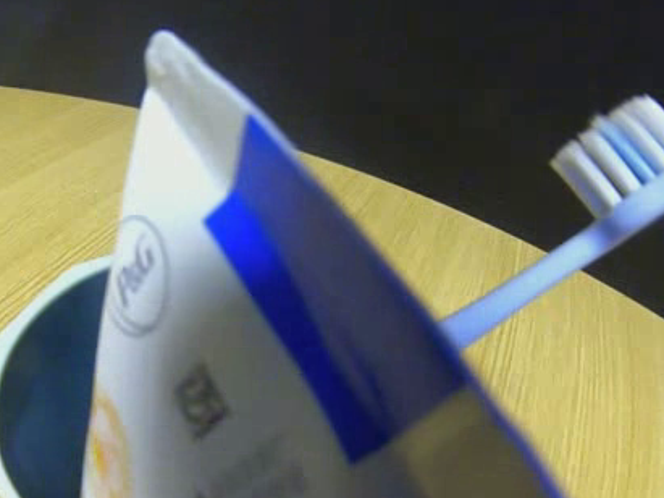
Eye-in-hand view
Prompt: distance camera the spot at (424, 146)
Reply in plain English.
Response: Roughly 418 mm from the viewpoint.

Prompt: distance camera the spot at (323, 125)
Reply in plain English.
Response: About 448 mm from the camera.

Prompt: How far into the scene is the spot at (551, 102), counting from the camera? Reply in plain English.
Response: About 330 mm from the camera.

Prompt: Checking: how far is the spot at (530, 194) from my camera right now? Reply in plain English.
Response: I'd say 397 mm.

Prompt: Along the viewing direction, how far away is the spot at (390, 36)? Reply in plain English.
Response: About 354 mm from the camera.

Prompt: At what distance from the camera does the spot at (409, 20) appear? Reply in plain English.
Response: Close to 337 mm.

